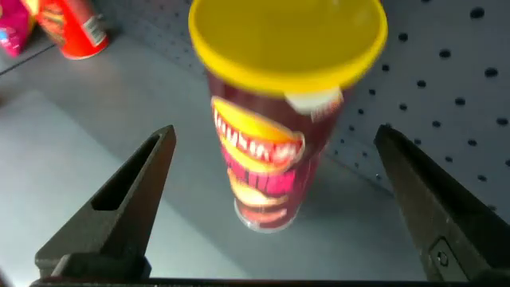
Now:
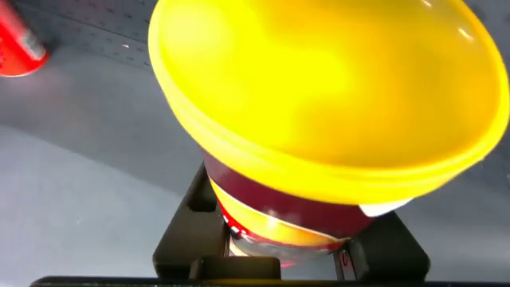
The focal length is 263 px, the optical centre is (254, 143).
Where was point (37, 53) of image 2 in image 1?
[96, 38]
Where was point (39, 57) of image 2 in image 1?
[97, 42]
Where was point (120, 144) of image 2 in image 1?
[140, 144]
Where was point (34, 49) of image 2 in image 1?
[95, 34]
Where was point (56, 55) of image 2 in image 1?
[115, 43]
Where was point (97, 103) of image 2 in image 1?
[133, 96]
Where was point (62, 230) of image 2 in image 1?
[60, 220]
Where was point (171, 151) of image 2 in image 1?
[186, 162]
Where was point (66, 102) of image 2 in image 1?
[107, 90]
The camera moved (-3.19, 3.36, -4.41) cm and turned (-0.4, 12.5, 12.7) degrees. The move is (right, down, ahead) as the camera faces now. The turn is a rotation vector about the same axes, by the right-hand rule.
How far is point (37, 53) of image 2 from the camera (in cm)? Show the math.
In image 1: (96, 38)
Lens distortion: small
With the camera's turn undone = (96, 38) rotated by (0.4, -12.5, -12.7) degrees = (-21, 67)
Shift in x = -21 - 37 = -58 px
Pixels from centre = -21 - 254 = -275 px
Depth = (focal length * move right - pixels from centre * move ahead) / shift = (263 * (-3.19) - (-275) * (-4.41)) / (-58) = (-838.97 - 1212.75) / (-58) = -2051.72 / (-58) = 35.4 cm
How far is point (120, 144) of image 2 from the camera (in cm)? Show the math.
In image 1: (140, 144)
Lens distortion: small
With the camera's turn undone = (140, 144) rotated by (0.4, -12.5, -12.7) degrees = (67, 177)
Shift in x = 67 - 120 = -53 px
Pixels from centre = 67 - 254 = -187 px
Depth = (focal length * move right - pixels from centre * move ahead) / shift = (263 * (-3.19) - (-187) * (-4.41)) / (-53) = (-838.97 - 824.67) / (-53) = -1663.64 / (-53) = 31.4 cm
